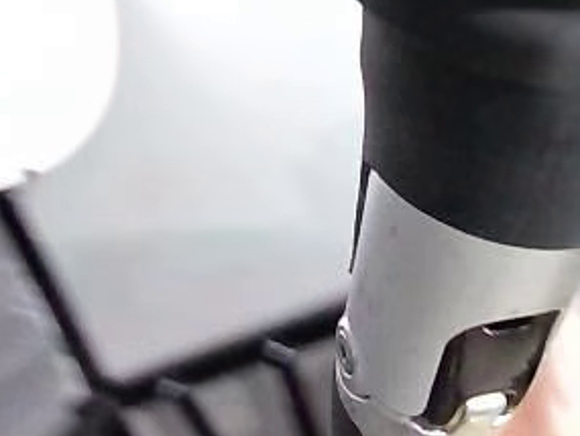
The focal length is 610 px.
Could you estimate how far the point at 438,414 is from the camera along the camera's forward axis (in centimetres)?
9.7

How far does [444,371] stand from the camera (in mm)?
89

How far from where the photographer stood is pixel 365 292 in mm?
88

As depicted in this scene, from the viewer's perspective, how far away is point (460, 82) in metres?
0.056

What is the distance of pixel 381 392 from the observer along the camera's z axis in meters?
0.098

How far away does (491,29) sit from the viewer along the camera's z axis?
50 mm
